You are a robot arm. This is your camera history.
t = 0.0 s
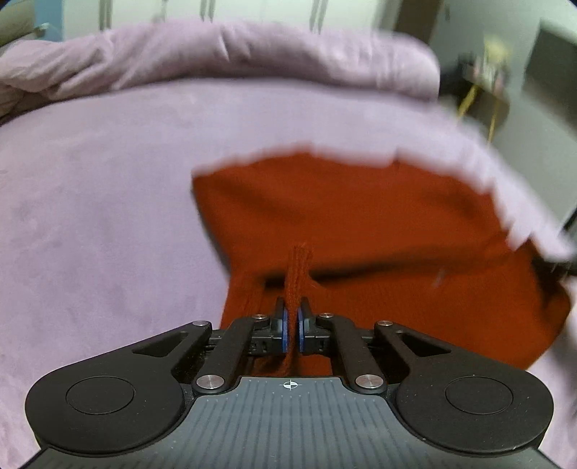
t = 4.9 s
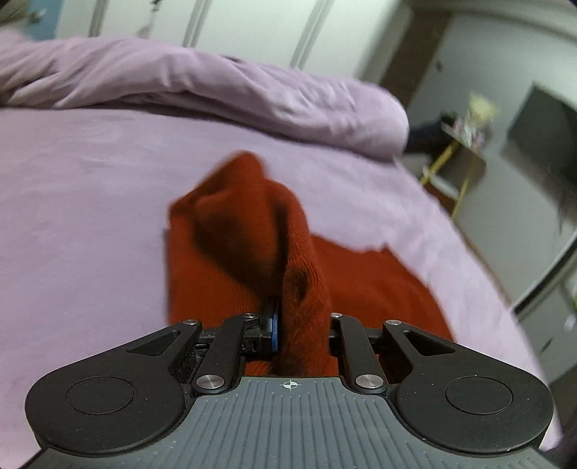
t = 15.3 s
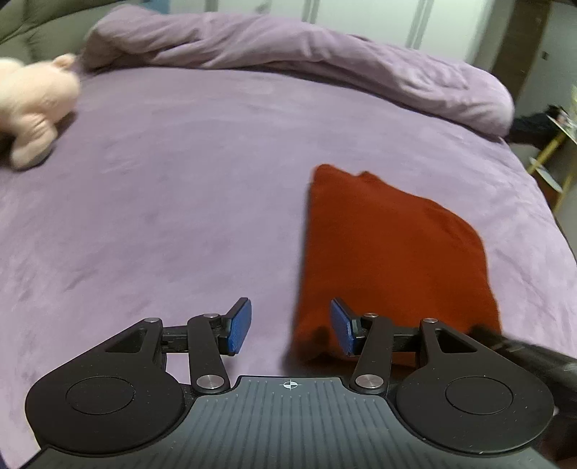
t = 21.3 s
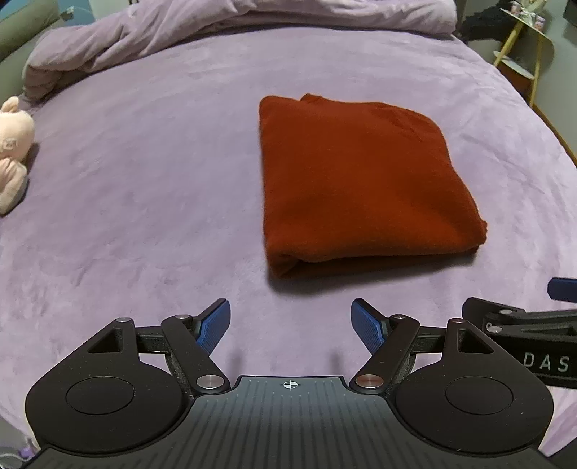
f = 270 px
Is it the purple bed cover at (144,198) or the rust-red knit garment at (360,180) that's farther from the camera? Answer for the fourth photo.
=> the purple bed cover
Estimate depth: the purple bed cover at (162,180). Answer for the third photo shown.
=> 33.4 cm
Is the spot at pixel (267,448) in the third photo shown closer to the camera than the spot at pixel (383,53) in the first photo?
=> yes
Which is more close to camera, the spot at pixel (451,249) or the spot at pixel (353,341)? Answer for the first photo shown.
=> the spot at pixel (353,341)
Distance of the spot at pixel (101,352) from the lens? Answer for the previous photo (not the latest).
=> 6.3 cm
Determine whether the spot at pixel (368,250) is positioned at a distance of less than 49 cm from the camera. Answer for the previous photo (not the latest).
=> yes
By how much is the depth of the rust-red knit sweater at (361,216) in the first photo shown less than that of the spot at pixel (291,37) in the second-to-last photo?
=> 34.4 cm
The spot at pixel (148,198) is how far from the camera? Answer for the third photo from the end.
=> 33.0 cm
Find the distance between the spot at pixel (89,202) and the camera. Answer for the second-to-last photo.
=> 28.9 cm
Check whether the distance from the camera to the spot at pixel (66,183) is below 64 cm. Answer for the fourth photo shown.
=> yes
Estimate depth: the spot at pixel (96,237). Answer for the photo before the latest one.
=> 25.6 cm
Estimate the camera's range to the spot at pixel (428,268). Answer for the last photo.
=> 23.7 cm
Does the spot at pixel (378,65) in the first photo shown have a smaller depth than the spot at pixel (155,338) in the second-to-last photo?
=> no
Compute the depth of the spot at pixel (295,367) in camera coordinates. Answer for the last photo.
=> 20.1 cm
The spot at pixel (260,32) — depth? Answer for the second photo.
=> 145.4 cm
